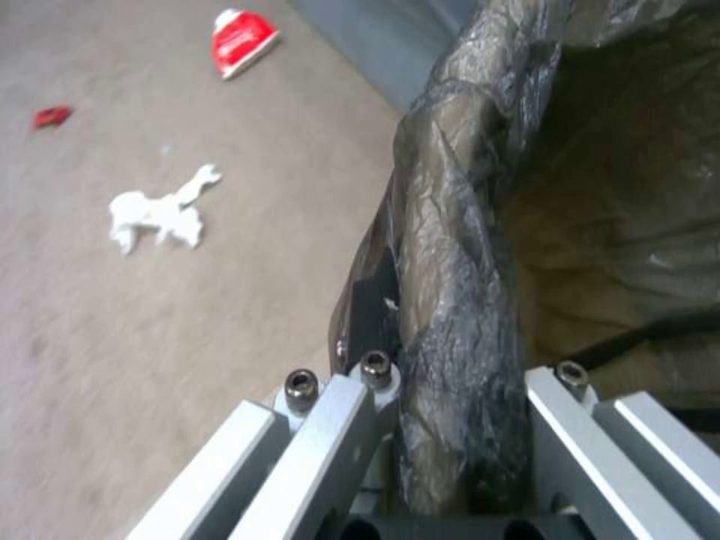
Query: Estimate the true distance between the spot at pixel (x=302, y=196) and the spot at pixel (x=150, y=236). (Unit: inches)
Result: About 11.1 inches.
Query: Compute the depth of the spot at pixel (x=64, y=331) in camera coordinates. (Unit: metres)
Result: About 0.574 metres.
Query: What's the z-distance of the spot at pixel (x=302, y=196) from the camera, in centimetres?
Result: About 69.3 centimetres.
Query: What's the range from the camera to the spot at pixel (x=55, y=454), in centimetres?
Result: About 48.8 centimetres.
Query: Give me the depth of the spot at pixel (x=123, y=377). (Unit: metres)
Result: About 0.539 metres.
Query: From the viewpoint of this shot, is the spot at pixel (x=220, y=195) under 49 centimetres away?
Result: No.
